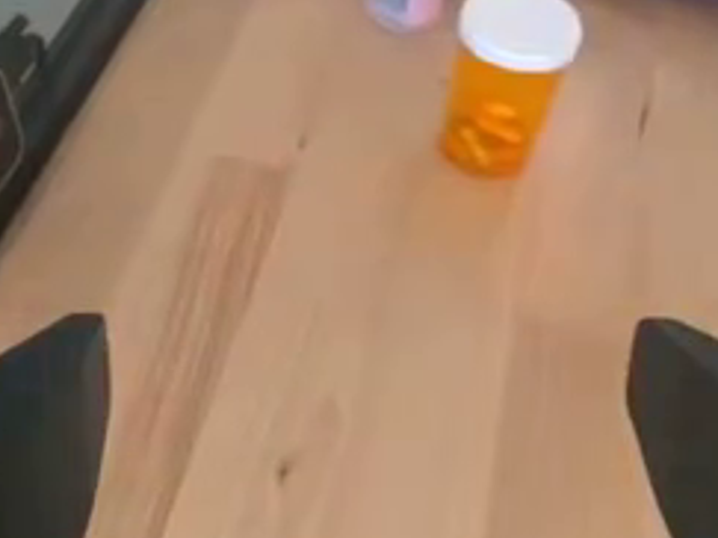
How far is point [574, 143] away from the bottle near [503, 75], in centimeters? Roughly 7.6 cm in a straight line.
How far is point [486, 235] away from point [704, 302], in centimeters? Roughly 8.4 cm in a straight line.
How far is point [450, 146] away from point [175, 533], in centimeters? Roughly 18.9 cm in a straight line.
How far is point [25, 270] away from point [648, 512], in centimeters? Roughly 22.6 cm in a straight line.
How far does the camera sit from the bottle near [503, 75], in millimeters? The depth is 350 mm.
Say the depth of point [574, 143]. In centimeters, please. Somewhere near 41.3 cm.
